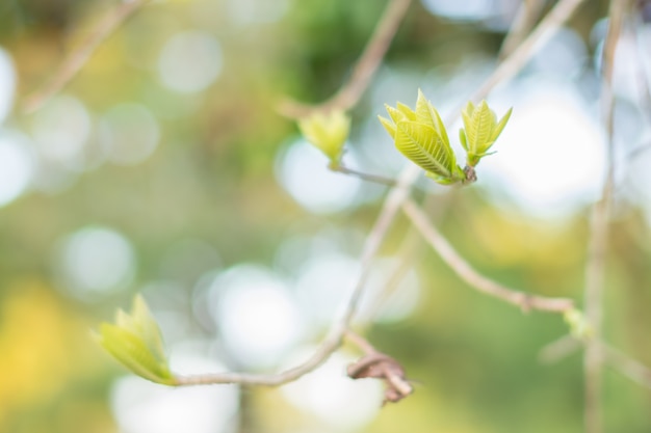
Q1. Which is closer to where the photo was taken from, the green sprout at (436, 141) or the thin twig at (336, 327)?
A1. the green sprout

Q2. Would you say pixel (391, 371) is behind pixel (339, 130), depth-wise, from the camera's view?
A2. no

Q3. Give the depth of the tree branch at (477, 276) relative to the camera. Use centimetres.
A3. approx. 41.3cm

